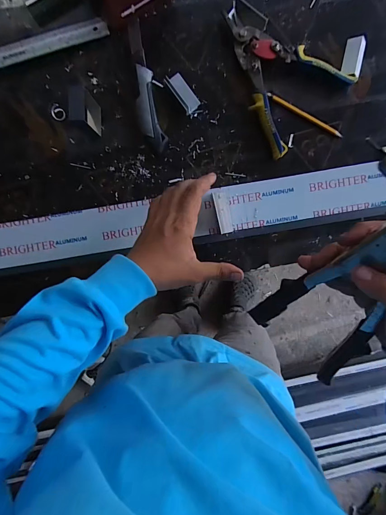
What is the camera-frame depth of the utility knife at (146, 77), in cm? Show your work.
Edges: (129, 22), (159, 154)
Real size parallel to the image plane ~ 21.2 cm
Size in pixels = sqrt((159 - 129)**2 + (154 - 22)**2) = 135 px
Focal length ~ 310 px
Depth = focal length * real size / size in pixels = 310 * 21.2 / 135 = 48.7 cm
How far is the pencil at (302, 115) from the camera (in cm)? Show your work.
Edges: (267, 94), (342, 137)
Real size parallel to the image plane ~ 14.0 cm
Size in pixels = sqrt((342 - 267)**2 + (137 - 94)**2) = 86 px
Depth = focal length * real size / size in pixels = 310 * 14.0 / 86 = 50.5 cm
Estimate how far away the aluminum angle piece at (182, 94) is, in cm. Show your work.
Edges: (166, 76), (193, 114)
Real size parallel to the image plane ~ 7.2 cm
Size in pixels = sqrt((193 - 166)**2 + (114 - 76)**2) = 47 px
Depth = focal length * real size / size in pixels = 310 * 7.2 / 47 = 47.5 cm
